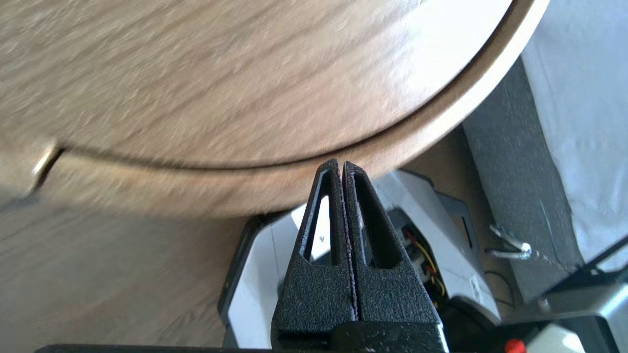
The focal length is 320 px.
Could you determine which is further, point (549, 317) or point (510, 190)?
point (510, 190)

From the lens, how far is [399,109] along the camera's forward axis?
6.65 inches

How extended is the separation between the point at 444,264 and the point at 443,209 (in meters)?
0.124

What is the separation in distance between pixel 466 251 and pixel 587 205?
0.788ft

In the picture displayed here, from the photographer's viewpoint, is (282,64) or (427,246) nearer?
(282,64)

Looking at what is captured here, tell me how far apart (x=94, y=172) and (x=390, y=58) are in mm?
142

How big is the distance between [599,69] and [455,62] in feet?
1.430

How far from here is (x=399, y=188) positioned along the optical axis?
1.911 ft

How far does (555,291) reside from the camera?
0.354 m

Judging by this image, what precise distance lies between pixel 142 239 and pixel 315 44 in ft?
2.133

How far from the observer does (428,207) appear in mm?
627

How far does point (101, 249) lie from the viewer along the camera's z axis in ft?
2.077

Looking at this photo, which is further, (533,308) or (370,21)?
(533,308)

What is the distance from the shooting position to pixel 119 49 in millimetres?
118

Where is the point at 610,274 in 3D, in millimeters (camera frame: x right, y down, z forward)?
(329, 101, 342)

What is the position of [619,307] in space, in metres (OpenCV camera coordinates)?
(0.311, 0.126, 0.315)

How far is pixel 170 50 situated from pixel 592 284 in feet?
1.492

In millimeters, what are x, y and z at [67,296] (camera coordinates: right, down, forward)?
(-488, 228, 630)

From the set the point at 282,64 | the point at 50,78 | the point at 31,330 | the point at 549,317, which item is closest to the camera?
the point at 50,78

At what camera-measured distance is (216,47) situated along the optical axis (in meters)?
0.131

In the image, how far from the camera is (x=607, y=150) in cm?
50.9

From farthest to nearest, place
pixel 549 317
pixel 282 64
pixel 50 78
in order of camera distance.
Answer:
pixel 549 317 > pixel 282 64 > pixel 50 78

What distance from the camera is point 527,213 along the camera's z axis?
0.750 metres
